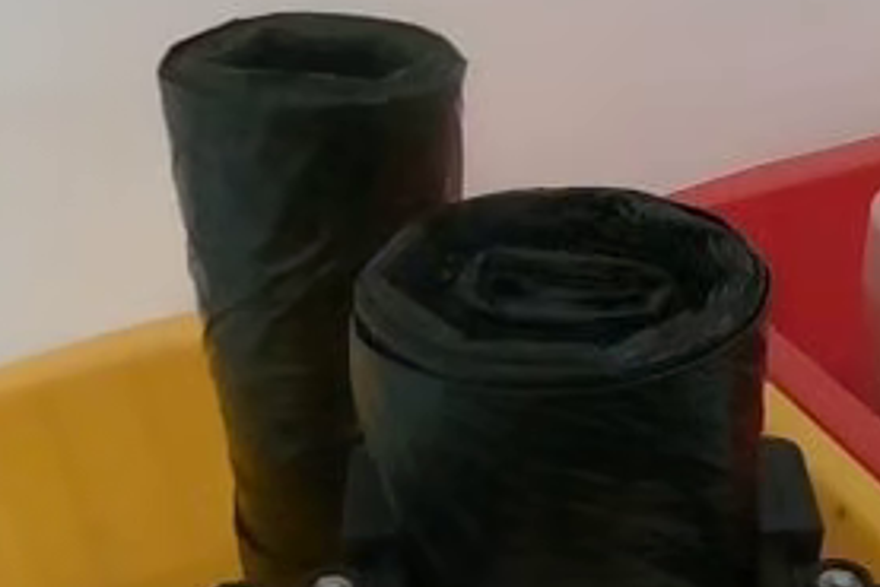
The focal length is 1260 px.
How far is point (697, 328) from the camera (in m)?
0.146
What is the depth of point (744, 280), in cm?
15.0
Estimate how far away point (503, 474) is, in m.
0.149
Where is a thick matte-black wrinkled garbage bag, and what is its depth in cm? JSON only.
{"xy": [554, 341], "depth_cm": 14.7}
